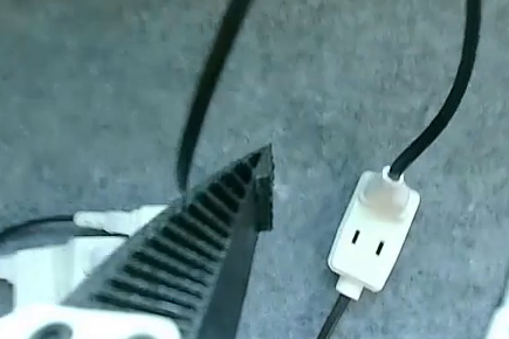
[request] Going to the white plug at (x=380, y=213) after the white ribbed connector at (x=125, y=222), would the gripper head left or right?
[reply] right
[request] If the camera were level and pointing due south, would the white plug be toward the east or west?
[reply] west
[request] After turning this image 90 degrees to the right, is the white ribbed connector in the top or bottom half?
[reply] top
